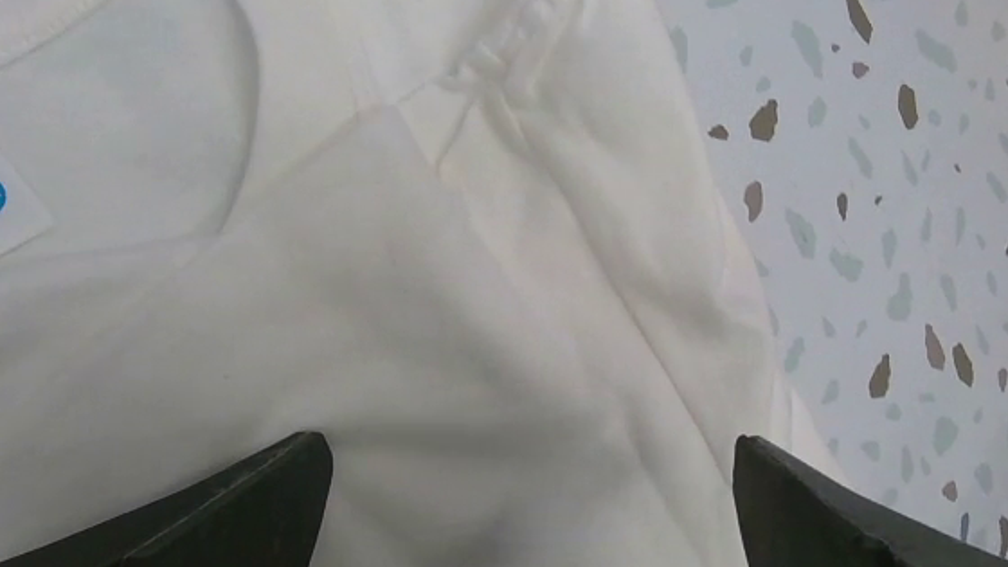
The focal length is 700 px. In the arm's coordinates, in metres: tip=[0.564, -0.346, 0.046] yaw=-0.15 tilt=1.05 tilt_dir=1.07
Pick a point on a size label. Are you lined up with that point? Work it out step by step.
Size label: at (11, 216)
Where the gripper would land if lowered vertically: (481, 443)
Offset right in the image: about -0.094 m
Offset up in the image: about 0.044 m
Image right, in the arm's axes = (cos(yaw), sin(yaw)) = (cos(-0.15), sin(-0.15)) = (0.989, -0.149)
Image up, in the arm's axes = (-sin(yaw), cos(yaw)) = (0.149, 0.989)
Move = offset right * image right + offset up * image up = -0.094 * (0.989, -0.149) + 0.044 * (0.149, 0.989) = (-0.086, 0.058) m
Target = tip + move = (0.564, -0.346) + (-0.086, 0.058) = (0.478, -0.288) m
Length of the move = sqrt((-0.086)^2 + 0.058^2) = 0.104 m
Lined up (within 0.02 m)? 0.104 >= 0.02, so no
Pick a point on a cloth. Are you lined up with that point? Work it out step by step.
Cloth: at (360, 150)
Where the gripper would land if lowered vertically: (481, 443)
Offset right in the image: about -0.031 m
Offset up in the image: about 0.066 m
Image right, in the arm's axes = (cos(yaw), sin(yaw)) = (cos(-0.15), sin(-0.15)) = (0.989, -0.149)
Image up, in the arm's axes = (-sin(yaw), cos(yaw)) = (0.149, 0.989)
Move = offset right * image right + offset up * image up = -0.031 * (0.989, -0.149) + 0.066 * (0.149, 0.989) = (-0.021, 0.070) m
Target = tip + move = (0.564, -0.346) + (-0.021, 0.070) = (0.543, -0.276) m
Length of the move = sqrt((-0.021)^2 + 0.070^2) = 0.073 m
Lined up (within 0.02 m)? 0.073 >= 0.02, so no
